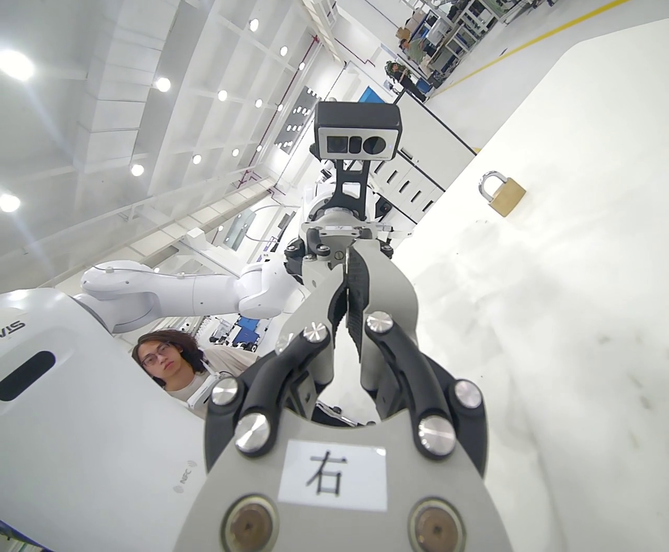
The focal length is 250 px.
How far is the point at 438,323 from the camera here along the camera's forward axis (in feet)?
1.18

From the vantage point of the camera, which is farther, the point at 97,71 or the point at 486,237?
the point at 97,71

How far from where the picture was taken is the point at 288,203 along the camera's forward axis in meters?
5.75

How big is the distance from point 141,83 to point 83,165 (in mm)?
1169

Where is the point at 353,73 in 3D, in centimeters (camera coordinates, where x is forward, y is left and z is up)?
(551.8, -33.9, 406.7)

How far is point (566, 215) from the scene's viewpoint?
0.865 feet

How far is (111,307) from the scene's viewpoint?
442mm

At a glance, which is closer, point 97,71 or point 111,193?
point 97,71

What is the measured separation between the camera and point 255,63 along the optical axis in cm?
423.4

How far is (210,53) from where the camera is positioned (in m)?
3.34

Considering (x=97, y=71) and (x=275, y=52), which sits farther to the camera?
(x=275, y=52)

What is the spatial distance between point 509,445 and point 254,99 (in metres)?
5.95

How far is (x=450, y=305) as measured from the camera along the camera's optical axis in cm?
35.8

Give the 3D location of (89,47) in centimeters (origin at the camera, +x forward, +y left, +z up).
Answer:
(205.3, 232.5, 193.8)

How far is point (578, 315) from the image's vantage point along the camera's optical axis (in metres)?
0.20

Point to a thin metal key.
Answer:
(347, 263)

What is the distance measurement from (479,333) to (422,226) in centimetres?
37.5

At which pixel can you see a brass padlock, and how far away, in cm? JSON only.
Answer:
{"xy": [504, 194], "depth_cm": 34.6}

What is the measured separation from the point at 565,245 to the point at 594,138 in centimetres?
15.1
